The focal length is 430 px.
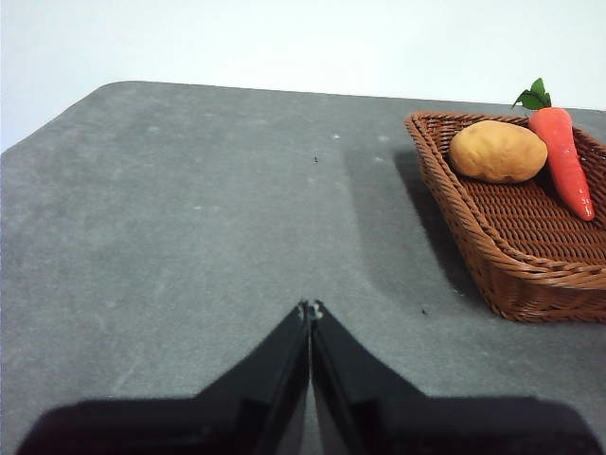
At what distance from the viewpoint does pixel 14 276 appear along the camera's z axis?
12.03 inches

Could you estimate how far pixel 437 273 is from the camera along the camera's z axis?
0.342m

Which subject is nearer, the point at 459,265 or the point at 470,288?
the point at 470,288

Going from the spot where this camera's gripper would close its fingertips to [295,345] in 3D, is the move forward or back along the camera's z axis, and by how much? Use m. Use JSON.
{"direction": "back", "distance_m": 0.032}

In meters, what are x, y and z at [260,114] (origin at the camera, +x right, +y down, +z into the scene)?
(-0.072, -0.168, 0.633)

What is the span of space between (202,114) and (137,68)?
0.185 meters

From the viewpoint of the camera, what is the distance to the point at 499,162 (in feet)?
1.414

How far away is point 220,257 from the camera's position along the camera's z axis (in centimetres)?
34.0

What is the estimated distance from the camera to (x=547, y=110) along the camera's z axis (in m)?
0.461

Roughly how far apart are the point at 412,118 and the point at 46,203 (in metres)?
0.370

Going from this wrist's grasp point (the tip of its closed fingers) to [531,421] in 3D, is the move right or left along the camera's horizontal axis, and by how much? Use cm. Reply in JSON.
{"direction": "right", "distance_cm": 2.7}

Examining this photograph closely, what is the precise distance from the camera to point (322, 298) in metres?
0.309

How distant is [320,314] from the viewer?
119 mm

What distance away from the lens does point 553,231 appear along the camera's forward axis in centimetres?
38.1

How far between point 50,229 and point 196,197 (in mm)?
123

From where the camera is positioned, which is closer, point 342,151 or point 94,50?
point 342,151

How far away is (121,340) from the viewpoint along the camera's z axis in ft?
0.868

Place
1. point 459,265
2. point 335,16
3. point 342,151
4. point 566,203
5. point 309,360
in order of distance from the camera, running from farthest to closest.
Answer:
point 335,16 > point 342,151 > point 566,203 > point 459,265 > point 309,360

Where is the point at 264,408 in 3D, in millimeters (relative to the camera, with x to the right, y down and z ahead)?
(-7, 29, 70)

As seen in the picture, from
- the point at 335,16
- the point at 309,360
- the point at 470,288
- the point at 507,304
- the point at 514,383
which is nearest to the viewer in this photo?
the point at 309,360

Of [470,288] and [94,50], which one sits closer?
[470,288]

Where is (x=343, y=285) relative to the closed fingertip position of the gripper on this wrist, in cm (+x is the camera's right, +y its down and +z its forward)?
(2.5, 1.6, 18.9)

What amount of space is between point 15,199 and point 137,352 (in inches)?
9.10

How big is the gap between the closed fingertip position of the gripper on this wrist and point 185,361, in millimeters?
152

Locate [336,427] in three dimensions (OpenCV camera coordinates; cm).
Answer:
(0.5, 4.0, 8.6)

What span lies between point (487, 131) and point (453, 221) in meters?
0.140

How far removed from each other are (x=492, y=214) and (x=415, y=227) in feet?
0.246
